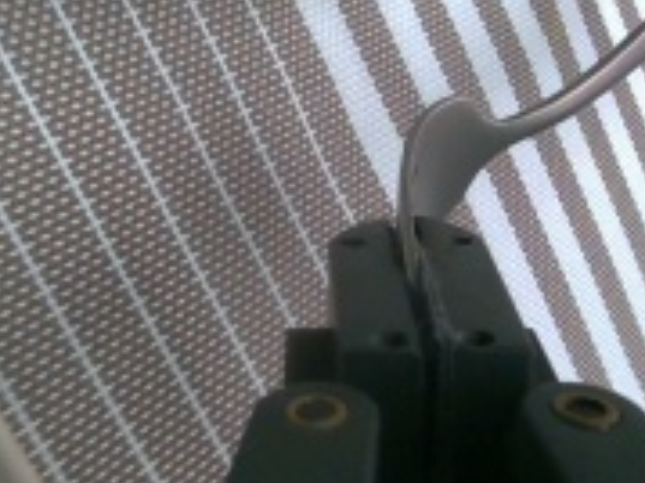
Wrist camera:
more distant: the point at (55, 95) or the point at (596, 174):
The point at (596, 174)
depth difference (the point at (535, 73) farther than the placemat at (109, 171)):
3 inches
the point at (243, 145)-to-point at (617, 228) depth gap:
3 inches
